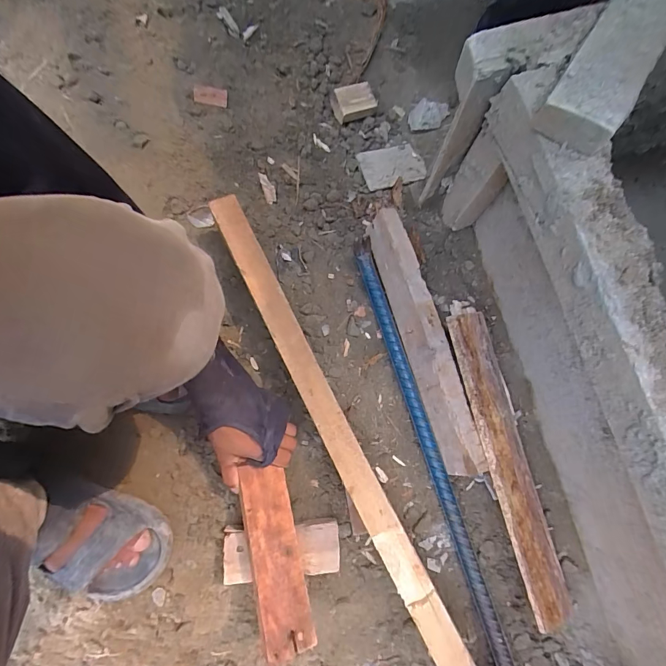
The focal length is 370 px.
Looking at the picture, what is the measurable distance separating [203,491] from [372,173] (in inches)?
25.13

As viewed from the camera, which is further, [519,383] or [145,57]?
[145,57]

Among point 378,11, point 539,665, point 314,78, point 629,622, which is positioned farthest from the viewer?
point 378,11

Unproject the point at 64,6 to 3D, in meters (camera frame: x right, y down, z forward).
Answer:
(-0.489, -0.593, 0.693)

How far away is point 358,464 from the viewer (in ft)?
1.591

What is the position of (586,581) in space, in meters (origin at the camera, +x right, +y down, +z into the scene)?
(0.352, 0.345, 0.513)

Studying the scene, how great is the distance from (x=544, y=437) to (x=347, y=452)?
0.973 feet

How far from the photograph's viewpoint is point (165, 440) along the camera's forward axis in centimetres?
53.5

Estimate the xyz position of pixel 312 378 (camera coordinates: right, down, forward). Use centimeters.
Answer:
(-2.7, 6.2, 50.5)

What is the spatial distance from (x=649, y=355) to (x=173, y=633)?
657mm

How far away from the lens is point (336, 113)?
2.517 feet

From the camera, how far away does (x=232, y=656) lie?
1.798ft

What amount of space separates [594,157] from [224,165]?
566mm

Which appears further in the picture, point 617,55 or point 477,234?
point 477,234

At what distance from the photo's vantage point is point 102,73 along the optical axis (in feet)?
2.172

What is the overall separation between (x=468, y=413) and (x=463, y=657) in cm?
28.8

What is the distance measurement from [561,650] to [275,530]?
0.441 meters

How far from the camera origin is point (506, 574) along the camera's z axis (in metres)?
0.528

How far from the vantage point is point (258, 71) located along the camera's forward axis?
777 mm

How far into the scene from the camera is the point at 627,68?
0.336m

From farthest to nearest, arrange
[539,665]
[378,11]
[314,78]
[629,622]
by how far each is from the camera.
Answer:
[378,11] > [314,78] > [539,665] > [629,622]

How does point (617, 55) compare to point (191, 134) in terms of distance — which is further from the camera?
point (191, 134)

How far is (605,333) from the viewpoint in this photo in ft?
1.085
